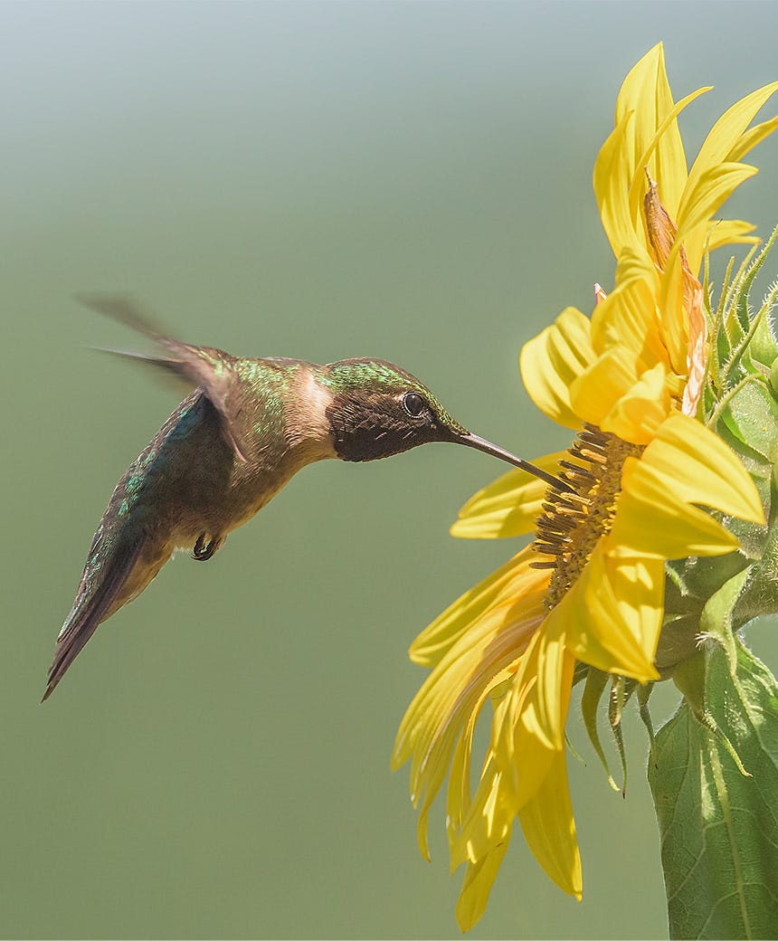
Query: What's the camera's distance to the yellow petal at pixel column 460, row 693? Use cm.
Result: 20.3
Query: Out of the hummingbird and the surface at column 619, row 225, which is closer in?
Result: surface at column 619, row 225
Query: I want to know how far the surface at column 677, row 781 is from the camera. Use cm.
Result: 17.9
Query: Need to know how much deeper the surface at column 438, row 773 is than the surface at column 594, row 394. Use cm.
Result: 3.0
